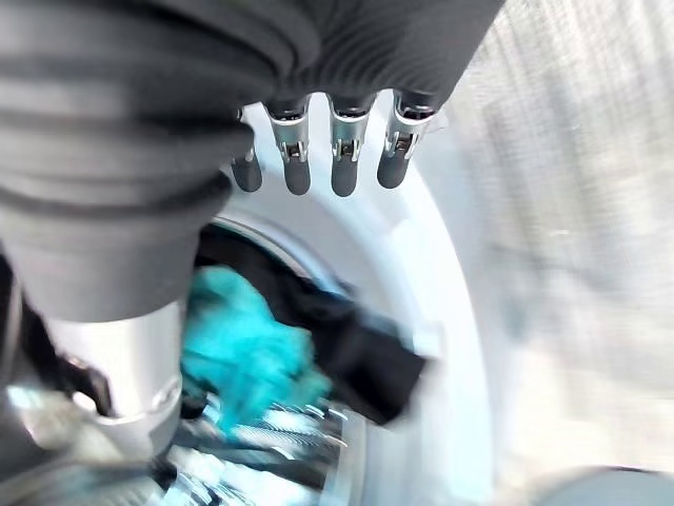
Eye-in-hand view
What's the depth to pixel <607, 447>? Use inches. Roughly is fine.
12
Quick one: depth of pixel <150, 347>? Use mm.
74
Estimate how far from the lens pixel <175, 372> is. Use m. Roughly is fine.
0.09
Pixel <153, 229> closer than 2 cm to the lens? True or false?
false
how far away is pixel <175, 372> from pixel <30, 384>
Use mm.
102
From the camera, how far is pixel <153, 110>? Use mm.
42
